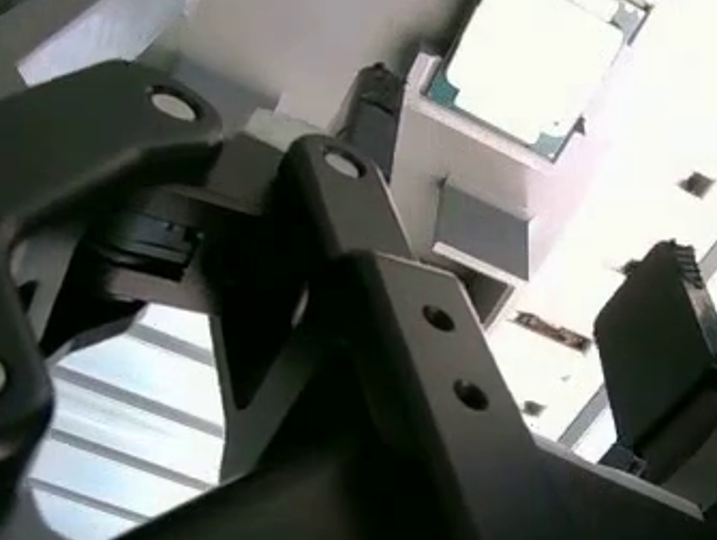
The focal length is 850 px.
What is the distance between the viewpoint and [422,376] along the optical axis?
3.22 inches

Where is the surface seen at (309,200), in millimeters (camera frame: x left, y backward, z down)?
(6, -106, -8)

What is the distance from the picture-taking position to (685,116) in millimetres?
276

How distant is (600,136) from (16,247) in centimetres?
22.9

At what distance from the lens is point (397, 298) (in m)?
0.09

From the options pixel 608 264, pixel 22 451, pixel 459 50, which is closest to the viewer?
pixel 22 451

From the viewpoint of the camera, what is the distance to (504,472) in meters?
0.07

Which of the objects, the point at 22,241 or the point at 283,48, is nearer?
the point at 22,241

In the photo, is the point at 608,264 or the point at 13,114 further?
the point at 608,264

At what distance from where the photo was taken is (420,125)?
285 mm

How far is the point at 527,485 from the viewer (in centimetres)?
7.5

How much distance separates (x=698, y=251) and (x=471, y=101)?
0.349 ft

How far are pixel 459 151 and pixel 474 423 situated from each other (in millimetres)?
216

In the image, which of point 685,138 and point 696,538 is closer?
point 696,538

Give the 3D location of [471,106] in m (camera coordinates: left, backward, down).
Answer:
(-0.035, -0.264, -0.050)

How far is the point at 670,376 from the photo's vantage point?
0.13 m

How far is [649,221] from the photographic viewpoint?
0.30m

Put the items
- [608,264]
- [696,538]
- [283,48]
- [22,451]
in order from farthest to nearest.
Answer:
[608,264]
[283,48]
[696,538]
[22,451]

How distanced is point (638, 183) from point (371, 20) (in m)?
0.11

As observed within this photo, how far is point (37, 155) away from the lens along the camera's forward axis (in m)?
0.09

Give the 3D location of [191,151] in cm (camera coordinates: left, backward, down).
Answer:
(2.0, -10.8, -1.4)

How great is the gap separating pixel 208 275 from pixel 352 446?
0.126 feet

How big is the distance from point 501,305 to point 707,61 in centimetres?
10.1
